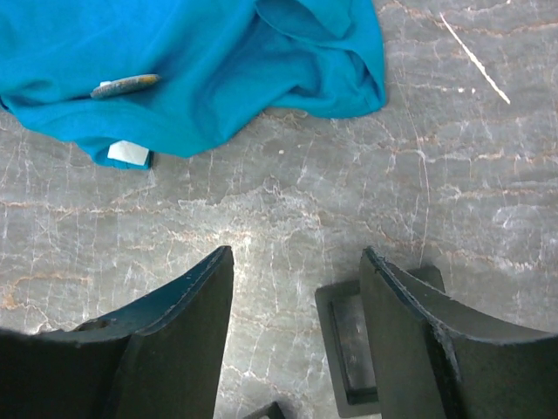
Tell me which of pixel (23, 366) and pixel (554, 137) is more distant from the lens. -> pixel (554, 137)
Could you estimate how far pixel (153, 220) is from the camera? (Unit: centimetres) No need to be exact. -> 26
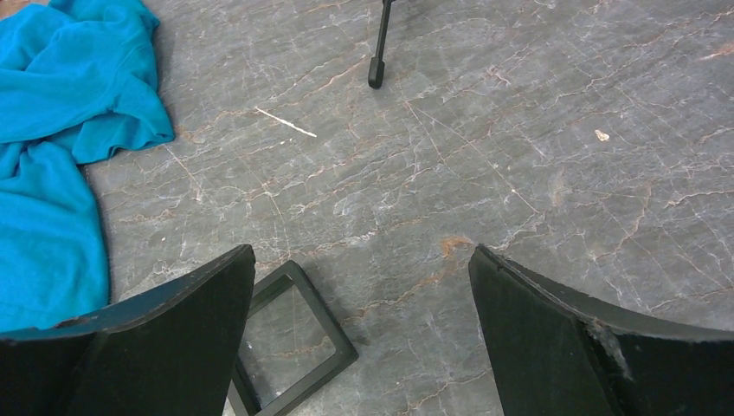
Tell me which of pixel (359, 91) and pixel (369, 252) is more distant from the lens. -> pixel (359, 91)
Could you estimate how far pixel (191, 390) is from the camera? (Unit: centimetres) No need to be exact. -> 10
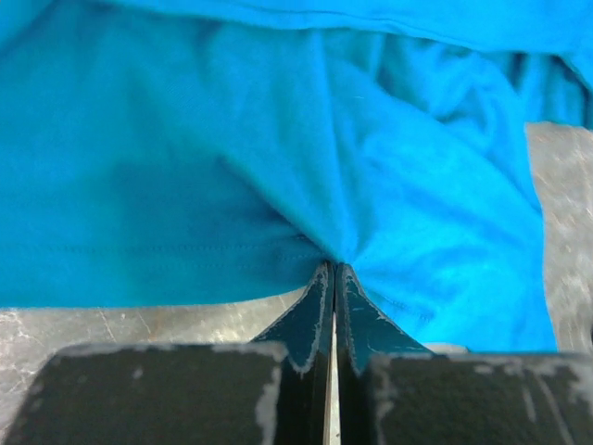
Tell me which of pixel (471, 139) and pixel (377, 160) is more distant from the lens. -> pixel (471, 139)
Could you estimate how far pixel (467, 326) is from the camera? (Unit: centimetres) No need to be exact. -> 22
